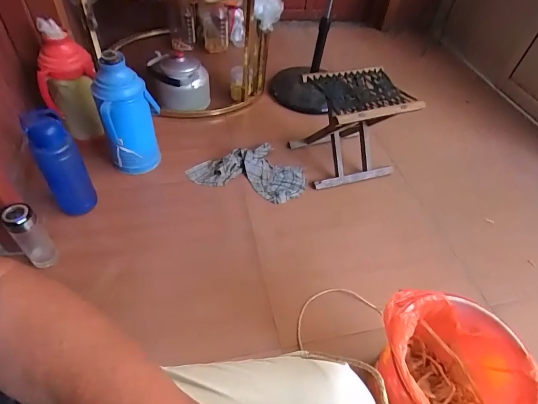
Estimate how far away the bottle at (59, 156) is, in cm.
95.2
